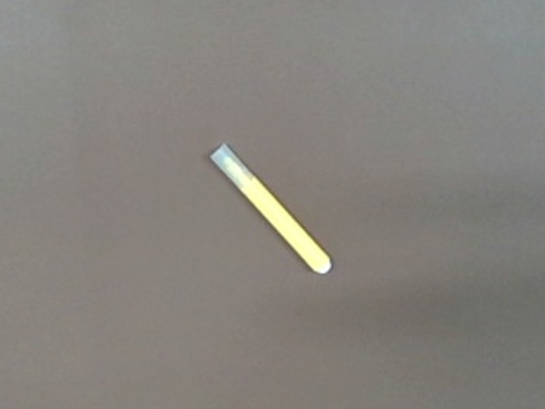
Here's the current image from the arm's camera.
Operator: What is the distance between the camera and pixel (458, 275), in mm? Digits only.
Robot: 586
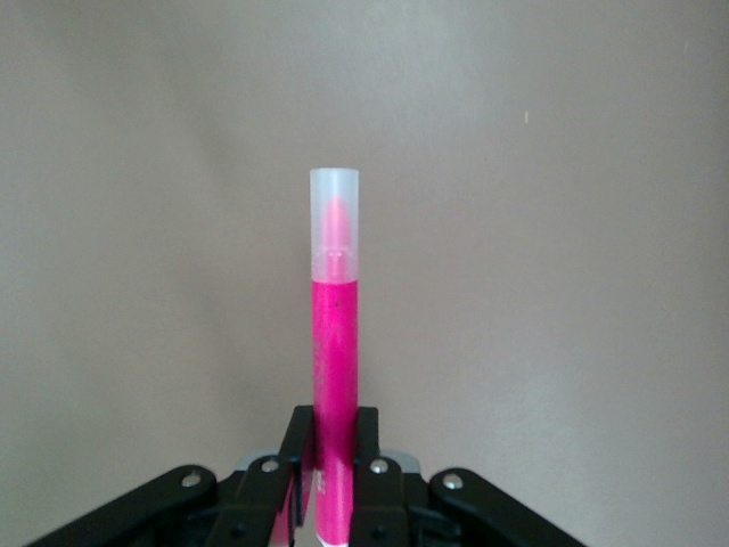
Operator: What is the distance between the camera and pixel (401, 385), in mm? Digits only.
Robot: 392
